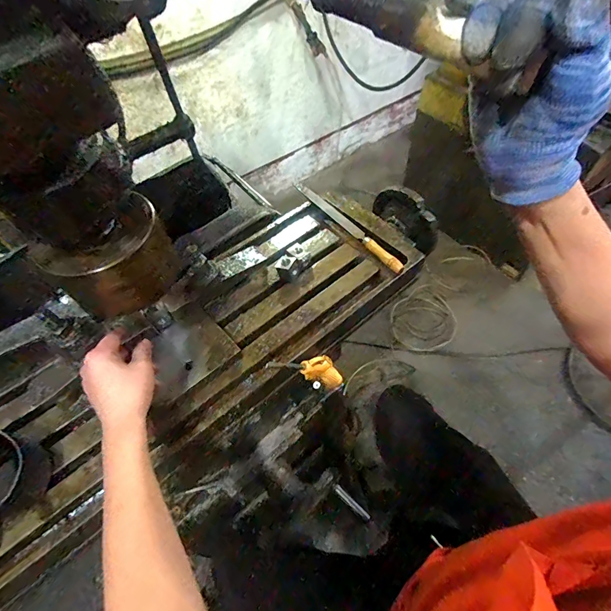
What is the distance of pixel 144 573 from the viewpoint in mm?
263

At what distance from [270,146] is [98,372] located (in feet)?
5.786

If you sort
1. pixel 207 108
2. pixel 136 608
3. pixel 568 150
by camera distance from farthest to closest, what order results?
1. pixel 207 108
2. pixel 136 608
3. pixel 568 150

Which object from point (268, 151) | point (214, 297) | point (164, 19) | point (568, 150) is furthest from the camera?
point (268, 151)

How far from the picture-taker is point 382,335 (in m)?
1.461

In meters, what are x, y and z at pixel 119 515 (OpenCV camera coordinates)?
(-0.150, 0.171, 0.292)

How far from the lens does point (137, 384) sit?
1.276 ft

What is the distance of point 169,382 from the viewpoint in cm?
48.2

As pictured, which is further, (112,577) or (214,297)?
(214,297)

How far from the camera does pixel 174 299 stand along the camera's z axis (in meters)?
0.529

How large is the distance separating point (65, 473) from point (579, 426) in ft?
4.886

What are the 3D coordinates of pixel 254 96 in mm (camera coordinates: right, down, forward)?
(-215, -905, 1682)

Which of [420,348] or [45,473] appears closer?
[45,473]

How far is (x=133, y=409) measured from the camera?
0.368 meters

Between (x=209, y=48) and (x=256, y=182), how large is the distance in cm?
61.4

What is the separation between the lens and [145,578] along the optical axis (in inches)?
10.26

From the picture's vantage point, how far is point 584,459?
116.5 centimetres

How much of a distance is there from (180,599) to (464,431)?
1.245 meters

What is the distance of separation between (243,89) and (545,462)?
185.8 cm

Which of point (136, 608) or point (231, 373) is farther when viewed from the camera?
point (231, 373)

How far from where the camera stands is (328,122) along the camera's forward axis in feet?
6.532

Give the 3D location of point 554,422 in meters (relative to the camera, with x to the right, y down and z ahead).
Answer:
(0.896, 0.424, 1.247)

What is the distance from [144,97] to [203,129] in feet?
0.798
